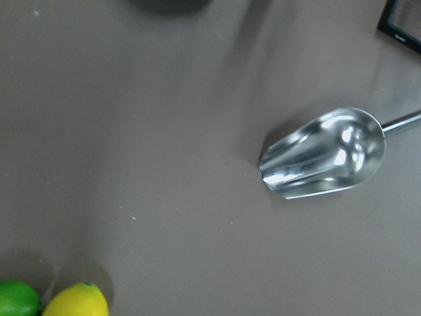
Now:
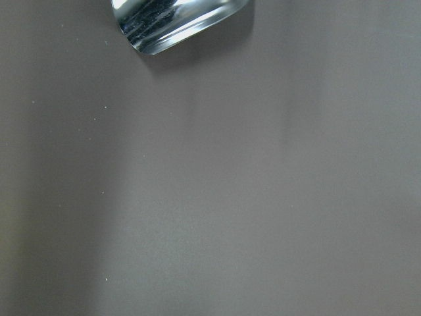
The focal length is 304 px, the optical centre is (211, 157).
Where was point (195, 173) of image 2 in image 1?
[283, 285]
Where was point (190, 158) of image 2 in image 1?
[283, 272]
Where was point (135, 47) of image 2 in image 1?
[268, 184]
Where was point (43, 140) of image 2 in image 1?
[177, 240]
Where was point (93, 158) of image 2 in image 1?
[211, 261]
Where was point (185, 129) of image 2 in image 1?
[284, 250]
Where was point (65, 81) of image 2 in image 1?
[207, 197]
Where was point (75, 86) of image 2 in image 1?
[214, 202]
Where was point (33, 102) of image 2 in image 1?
[178, 208]
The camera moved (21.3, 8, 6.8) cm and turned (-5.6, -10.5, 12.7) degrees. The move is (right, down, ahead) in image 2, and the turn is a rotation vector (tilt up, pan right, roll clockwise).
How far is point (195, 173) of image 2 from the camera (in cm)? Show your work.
In image 1: (283, 285)
Lens distortion: small
With the camera's turn undone = (283, 285) rotated by (5.6, 10.5, -12.7) degrees = (366, 233)
Shift in x = 366 - 195 = 171 px
Pixels from centre = 366 - 211 = 155 px
Depth = (focal length * move right - pixels from centre * move ahead) / shift = (304 * 21.3 - 155 * 6.8) / 171 = (6475.2 - 1054) / 171 = 5421.2 / 171 = 31.7 cm
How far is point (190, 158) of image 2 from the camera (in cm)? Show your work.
In image 1: (283, 272)
Lens distortion: small
With the camera's turn undone = (283, 272) rotated by (5.6, 10.5, -12.7) degrees = (364, 221)
Shift in x = 364 - 190 = 174 px
Pixels from centre = 364 - 211 = 153 px
Depth = (focal length * move right - pixels from centre * move ahead) / shift = (304 * 21.3 - 153 * 6.8) / 174 = (6475.2 - 1040.4) / 174 = 5434.8 / 174 = 31.2 cm
